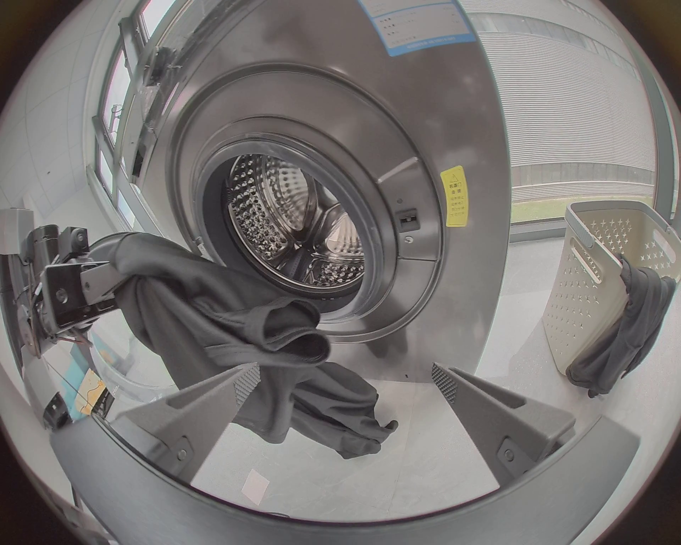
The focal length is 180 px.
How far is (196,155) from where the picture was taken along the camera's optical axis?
0.604ft

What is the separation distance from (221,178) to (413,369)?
531mm

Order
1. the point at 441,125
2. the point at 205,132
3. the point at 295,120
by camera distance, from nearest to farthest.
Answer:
the point at 441,125
the point at 295,120
the point at 205,132

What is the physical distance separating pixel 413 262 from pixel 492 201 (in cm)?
10.2

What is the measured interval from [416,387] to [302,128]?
586 millimetres

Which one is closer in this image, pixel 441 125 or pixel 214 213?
pixel 441 125

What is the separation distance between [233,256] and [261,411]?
304 mm

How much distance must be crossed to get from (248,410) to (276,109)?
0.287 meters

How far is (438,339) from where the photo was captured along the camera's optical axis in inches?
10.79

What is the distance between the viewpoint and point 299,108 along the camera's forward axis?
0.419 feet

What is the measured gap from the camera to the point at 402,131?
0.388 feet

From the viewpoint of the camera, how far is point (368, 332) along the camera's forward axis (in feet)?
1.050

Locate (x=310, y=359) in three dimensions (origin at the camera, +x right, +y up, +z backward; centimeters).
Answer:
(-2.4, -6.9, -13.7)

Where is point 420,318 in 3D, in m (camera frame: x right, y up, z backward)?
(0.116, -0.068, -0.253)

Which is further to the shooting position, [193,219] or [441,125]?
[193,219]

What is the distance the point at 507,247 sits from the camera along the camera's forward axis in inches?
5.72

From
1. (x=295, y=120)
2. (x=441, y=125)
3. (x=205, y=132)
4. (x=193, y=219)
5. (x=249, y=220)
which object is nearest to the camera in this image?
(x=441, y=125)

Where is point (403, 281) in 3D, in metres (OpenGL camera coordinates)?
(0.079, -0.012, -0.224)

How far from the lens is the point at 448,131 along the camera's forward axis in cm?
10.5

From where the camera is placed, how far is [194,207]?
24.8 cm

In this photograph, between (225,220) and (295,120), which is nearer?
(295,120)

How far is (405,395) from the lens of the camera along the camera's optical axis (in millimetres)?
428

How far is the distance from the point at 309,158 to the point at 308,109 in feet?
0.151
